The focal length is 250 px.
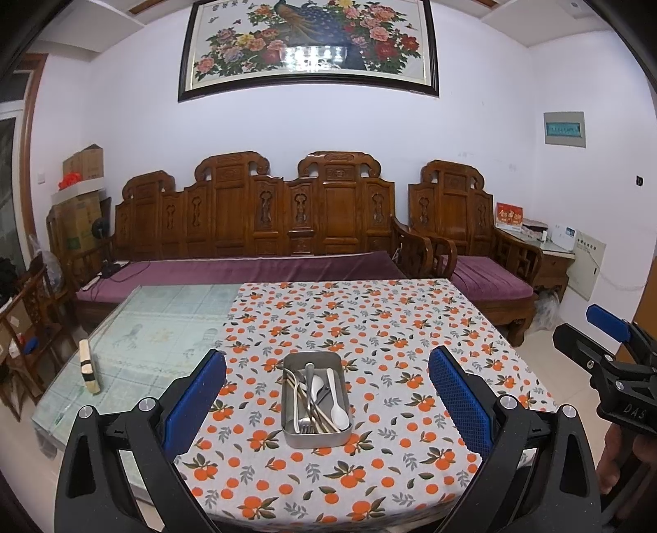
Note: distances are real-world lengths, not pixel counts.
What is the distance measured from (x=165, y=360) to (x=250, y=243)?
1.089 meters

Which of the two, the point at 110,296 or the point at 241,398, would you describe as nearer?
the point at 241,398

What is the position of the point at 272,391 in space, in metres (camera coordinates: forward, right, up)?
(0.478, -0.118, -0.263)

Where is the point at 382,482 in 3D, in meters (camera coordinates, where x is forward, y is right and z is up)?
(0.288, 0.088, -0.344)

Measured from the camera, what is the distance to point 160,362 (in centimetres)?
52.5

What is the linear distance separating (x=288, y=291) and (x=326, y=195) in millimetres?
848

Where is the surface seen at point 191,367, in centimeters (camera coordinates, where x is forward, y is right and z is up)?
(52.7, -34.1, -24.7)

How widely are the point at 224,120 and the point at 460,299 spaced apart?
5.584ft

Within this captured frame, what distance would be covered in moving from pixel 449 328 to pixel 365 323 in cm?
26.0

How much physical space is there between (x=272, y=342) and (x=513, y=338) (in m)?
1.461

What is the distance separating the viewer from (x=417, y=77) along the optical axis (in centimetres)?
129.9

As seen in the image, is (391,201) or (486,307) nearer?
(486,307)

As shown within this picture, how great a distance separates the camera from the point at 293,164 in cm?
152.0

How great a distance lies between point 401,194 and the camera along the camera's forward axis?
160.2 cm

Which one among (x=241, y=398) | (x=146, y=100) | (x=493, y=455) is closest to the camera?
(x=493, y=455)

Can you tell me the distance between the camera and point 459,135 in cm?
145.6

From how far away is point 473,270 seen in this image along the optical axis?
131.8 cm

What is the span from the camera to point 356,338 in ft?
2.143

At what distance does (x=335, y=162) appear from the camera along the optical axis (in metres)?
1.498

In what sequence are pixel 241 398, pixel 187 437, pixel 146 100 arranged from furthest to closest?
pixel 146 100
pixel 241 398
pixel 187 437

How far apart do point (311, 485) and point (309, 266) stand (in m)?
1.155

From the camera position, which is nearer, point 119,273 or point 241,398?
point 241,398

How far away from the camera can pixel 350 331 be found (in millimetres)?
683
